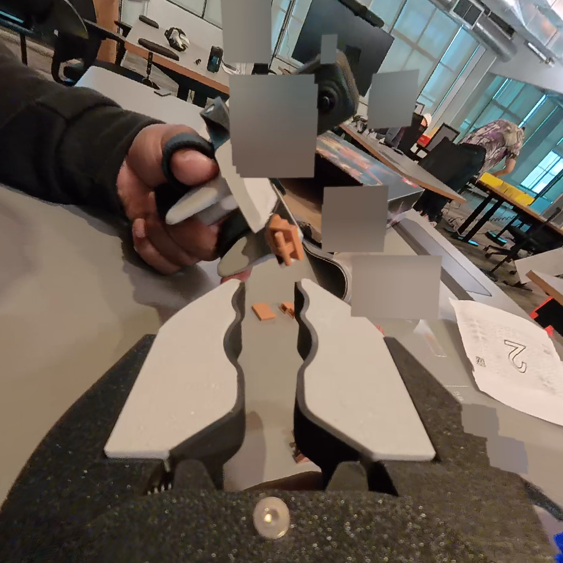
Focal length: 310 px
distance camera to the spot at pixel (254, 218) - 5.4 inches
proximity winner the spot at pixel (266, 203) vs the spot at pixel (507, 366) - the spot at pixel (266, 203)
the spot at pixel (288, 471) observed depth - 6.6 inches
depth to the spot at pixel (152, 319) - 8.3 inches
